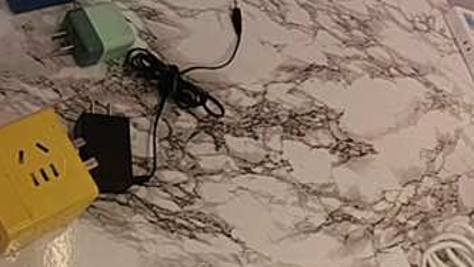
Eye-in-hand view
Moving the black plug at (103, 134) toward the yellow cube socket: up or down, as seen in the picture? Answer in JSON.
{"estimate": "down"}
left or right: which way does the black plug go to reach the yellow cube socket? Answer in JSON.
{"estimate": "left"}
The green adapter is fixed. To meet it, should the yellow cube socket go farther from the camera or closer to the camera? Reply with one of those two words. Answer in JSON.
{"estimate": "farther"}
